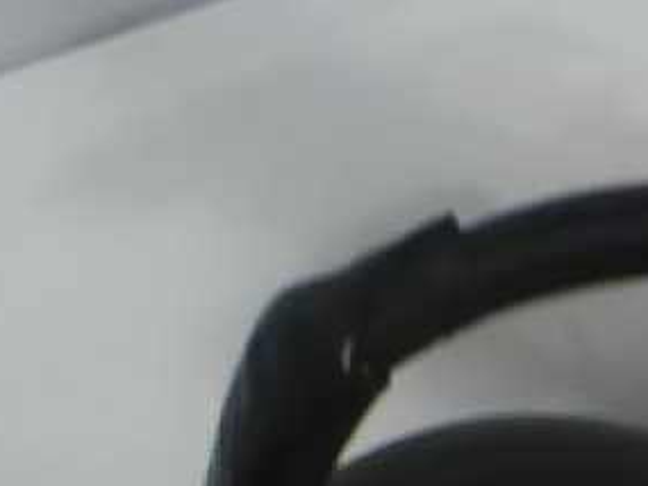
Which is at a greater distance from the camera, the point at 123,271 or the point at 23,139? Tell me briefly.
The point at 23,139 is further.

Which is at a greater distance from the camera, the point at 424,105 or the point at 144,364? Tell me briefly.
The point at 424,105 is further.

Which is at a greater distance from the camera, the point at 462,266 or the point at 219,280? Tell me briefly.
The point at 219,280 is further.

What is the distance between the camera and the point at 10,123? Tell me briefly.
It's roughly 42cm from the lens.

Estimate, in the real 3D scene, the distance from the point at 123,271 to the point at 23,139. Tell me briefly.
Somewhere around 8cm.

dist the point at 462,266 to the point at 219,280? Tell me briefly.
It's about 25cm.

